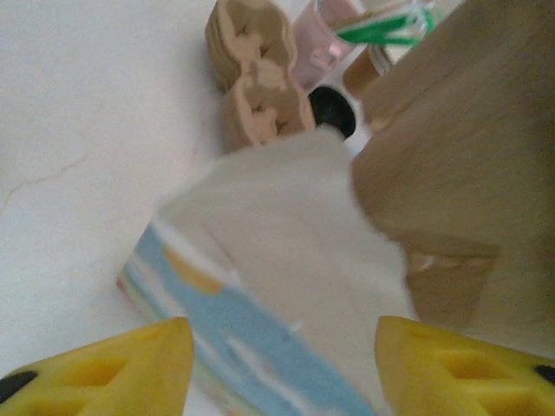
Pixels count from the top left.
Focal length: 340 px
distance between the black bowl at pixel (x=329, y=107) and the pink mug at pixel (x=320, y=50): 0.093 m
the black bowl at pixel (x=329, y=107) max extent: 0.089 m
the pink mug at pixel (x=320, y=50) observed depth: 0.469 m
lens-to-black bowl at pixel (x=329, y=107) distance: 0.537 m
